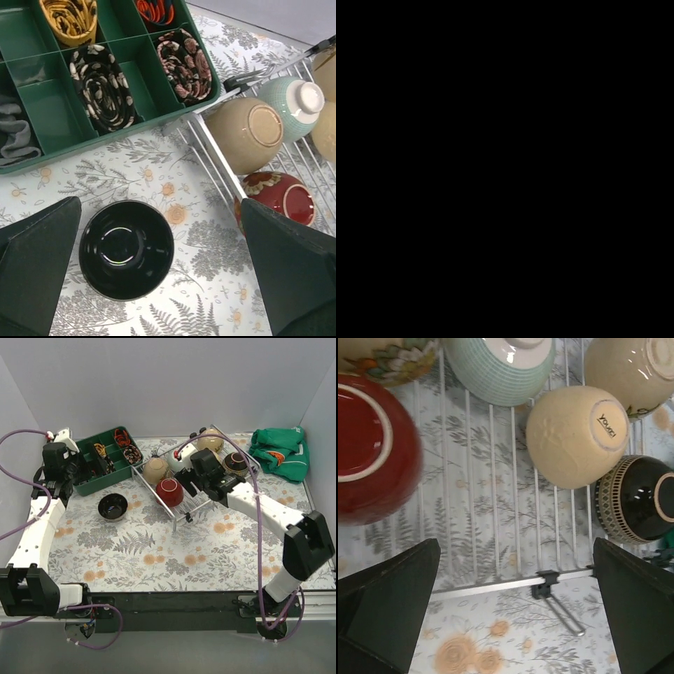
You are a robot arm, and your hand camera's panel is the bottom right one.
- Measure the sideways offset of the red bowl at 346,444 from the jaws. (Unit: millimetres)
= 102 left
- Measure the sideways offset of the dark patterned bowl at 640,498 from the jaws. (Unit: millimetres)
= 129 right
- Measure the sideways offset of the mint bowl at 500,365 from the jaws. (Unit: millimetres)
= 14 left
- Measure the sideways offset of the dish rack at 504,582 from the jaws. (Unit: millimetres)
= 12 left
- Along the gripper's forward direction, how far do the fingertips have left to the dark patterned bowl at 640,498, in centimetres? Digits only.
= 11.2
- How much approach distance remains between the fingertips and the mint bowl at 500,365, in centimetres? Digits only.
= 16.3
